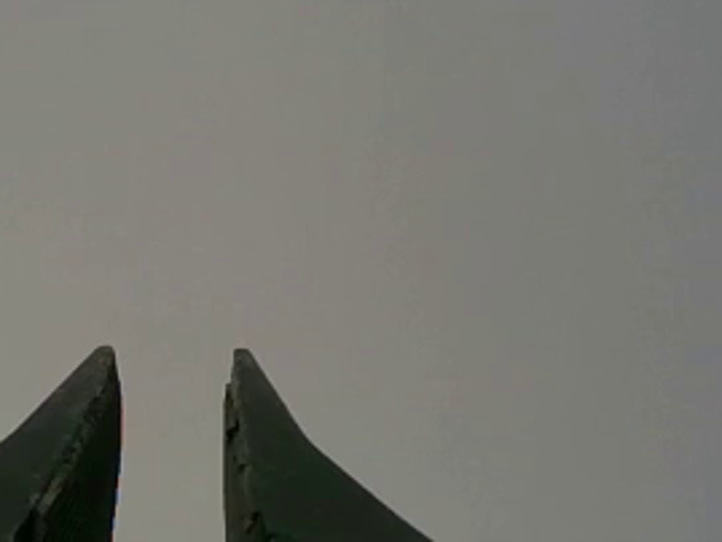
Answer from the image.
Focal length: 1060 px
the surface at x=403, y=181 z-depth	32 centimeters.
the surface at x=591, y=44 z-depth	28 centimeters.
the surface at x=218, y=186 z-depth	36 centimeters.
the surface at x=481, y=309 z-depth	33 centimeters.
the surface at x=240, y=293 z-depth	37 centimeters.
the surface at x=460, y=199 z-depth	32 centimeters.
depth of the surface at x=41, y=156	39 centimeters.
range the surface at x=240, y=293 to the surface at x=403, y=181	8 centimeters.
